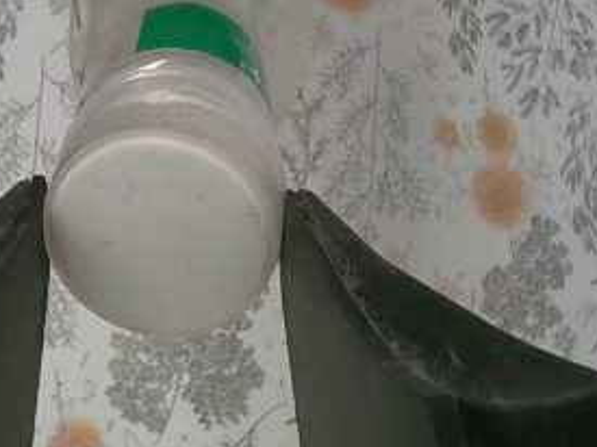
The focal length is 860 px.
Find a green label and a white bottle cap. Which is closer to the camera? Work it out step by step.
Green label: at (189, 27), depth ≈ 17.4 cm
White bottle cap: at (166, 198), depth ≈ 13.6 cm
Compare the depths: 13.6 < 17.4
Answer: white bottle cap
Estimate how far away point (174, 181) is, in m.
0.135
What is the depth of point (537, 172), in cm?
56.8
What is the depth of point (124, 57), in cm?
17.2
